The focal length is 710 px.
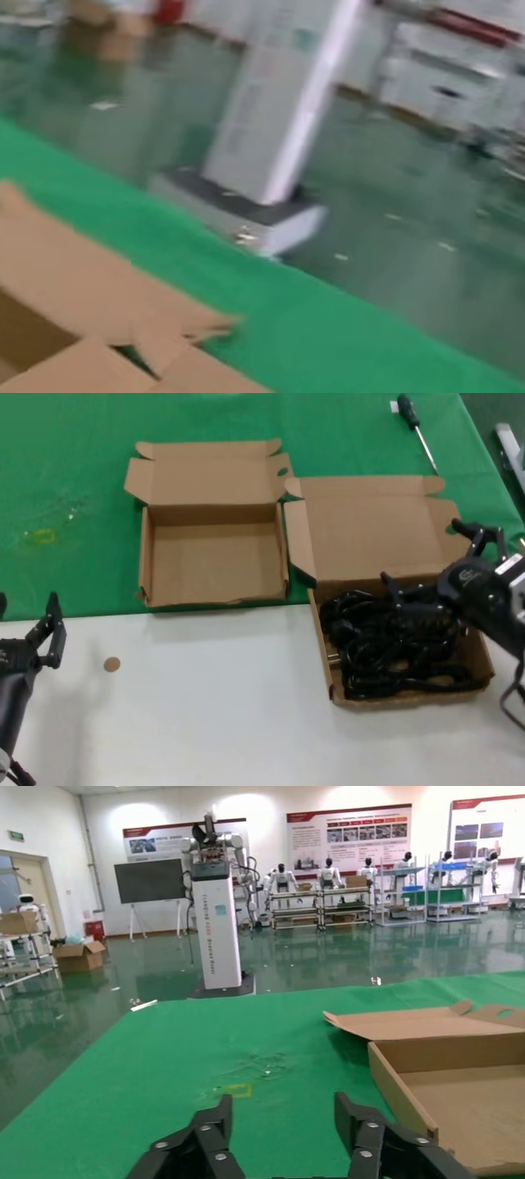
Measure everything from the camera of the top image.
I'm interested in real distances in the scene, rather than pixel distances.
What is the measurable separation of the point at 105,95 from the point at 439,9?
3.197 metres

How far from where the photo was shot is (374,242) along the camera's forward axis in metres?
3.713

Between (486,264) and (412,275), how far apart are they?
2.418 ft

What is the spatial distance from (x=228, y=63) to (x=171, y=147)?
9.344 feet

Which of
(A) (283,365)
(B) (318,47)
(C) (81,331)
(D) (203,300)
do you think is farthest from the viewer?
(B) (318,47)

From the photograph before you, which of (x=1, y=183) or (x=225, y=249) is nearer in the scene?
(x=1, y=183)

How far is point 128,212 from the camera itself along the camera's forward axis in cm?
82.0

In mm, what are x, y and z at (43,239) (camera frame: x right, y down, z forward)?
(-216, 42, 677)

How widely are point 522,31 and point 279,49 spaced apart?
4.223 m

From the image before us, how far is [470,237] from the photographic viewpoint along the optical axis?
434.6cm

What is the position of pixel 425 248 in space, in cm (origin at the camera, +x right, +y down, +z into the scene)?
(86.5, 28.5, 388.6)

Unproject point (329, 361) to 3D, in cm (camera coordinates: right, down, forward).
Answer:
(6.2, 15.5, 66.2)

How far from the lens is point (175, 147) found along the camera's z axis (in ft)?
13.279

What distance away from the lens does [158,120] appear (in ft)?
14.575

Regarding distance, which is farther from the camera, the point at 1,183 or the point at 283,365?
the point at 1,183

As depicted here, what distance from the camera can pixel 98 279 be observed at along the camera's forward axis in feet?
2.082

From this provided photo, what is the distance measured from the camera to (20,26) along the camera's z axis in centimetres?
536.6

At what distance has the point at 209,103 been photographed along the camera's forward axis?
5.311 metres

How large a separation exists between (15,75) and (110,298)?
4049mm

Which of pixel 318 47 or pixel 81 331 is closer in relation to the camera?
pixel 81 331

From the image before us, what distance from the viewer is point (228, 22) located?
6928 millimetres

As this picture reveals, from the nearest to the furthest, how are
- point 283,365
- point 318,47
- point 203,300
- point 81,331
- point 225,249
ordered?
1. point 81,331
2. point 283,365
3. point 203,300
4. point 225,249
5. point 318,47

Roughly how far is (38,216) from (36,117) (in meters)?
3.199
